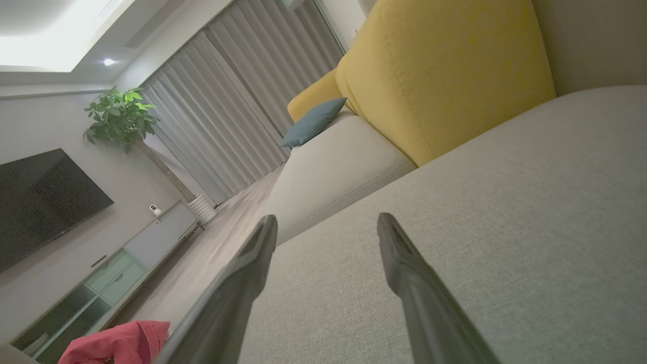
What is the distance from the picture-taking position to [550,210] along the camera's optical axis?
226mm

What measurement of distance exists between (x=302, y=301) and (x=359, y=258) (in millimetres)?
91

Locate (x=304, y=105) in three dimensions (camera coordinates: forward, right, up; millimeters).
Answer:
(2784, -214, 1087)

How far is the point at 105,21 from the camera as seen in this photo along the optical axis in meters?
2.485

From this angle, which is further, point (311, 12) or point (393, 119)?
point (311, 12)

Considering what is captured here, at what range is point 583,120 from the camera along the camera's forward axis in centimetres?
30.3

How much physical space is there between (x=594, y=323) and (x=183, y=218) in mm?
3375

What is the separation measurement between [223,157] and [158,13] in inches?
75.71

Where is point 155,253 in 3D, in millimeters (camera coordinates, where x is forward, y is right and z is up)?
(2442, -1662, -501)

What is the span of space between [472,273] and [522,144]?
229 millimetres

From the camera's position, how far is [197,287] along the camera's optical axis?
169.8cm

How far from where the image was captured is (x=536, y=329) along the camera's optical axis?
16.4 centimetres

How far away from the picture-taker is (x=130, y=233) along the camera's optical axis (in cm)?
266.3

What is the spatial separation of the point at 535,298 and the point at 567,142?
0.724 ft

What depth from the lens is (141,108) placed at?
120.96 inches

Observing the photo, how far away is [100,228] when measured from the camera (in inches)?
95.16

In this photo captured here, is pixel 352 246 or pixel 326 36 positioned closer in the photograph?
pixel 352 246

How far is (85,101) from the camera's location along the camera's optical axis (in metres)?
2.979

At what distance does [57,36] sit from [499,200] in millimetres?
3784

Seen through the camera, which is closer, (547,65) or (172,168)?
(547,65)

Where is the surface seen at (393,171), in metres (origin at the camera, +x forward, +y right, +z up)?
(0.647, 0.180, 0.081)

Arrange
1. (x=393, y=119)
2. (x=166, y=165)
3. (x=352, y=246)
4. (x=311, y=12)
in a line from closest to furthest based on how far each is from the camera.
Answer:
(x=352, y=246) < (x=393, y=119) < (x=311, y=12) < (x=166, y=165)

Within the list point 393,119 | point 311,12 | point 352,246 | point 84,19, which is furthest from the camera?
point 311,12
